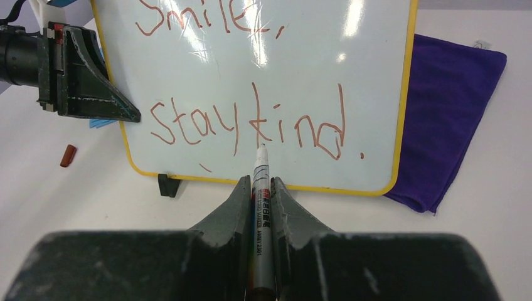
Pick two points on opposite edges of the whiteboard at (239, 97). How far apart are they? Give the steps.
Real span ~ 32.2 cm
Edge pixels: (128, 97), (405, 97)
Span in pixels = 405 - 128 = 277 px
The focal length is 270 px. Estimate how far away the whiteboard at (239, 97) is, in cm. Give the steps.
Depth = focal length * real span / span in pixels = 270 * 32.2 / 277 = 31.4 cm
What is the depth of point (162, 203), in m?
0.373
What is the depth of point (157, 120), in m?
0.350
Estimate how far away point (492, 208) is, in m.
0.290
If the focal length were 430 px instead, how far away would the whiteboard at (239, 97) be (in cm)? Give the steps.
Depth = focal length * real span / span in pixels = 430 * 32.2 / 277 = 50.0 cm
